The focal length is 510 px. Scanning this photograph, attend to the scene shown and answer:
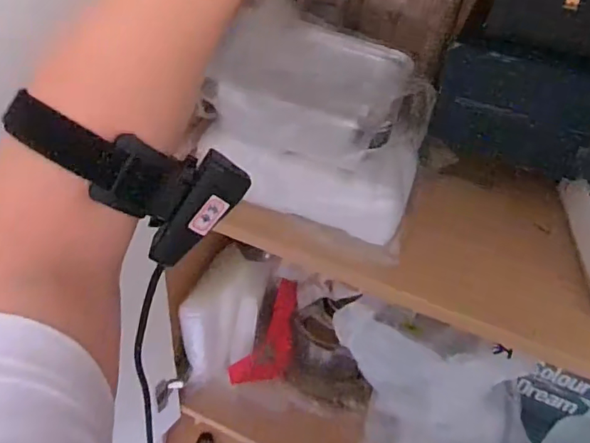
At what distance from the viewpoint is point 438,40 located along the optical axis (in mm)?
492

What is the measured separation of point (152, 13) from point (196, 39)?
23mm

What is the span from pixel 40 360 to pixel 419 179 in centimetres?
40.0

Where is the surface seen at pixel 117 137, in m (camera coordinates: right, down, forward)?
(-0.084, -0.040, 0.243)

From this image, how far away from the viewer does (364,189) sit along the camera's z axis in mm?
486

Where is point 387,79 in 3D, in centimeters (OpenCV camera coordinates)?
(8.8, -13.5, 49.0)

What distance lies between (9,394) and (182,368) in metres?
0.483

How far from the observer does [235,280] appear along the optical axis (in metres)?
0.671

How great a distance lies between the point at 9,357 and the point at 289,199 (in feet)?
1.050

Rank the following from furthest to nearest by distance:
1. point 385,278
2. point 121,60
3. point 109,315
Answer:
point 385,278
point 109,315
point 121,60

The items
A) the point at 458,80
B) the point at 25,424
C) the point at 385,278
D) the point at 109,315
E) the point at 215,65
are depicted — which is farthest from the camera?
the point at 385,278

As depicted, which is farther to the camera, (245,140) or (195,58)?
(245,140)

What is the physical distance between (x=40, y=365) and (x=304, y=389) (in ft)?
1.822

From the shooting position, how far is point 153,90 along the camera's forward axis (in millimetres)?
248

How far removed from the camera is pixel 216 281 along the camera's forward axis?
661 mm

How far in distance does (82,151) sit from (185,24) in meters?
0.078

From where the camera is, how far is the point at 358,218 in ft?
1.614

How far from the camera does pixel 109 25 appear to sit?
23.8 cm

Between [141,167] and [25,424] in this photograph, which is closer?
[25,424]

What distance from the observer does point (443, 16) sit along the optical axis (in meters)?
0.483

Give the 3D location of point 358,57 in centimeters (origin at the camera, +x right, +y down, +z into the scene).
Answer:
(6.1, -15.8, 49.5)

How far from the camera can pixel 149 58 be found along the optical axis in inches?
9.62

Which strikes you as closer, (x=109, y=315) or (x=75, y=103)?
(x=75, y=103)
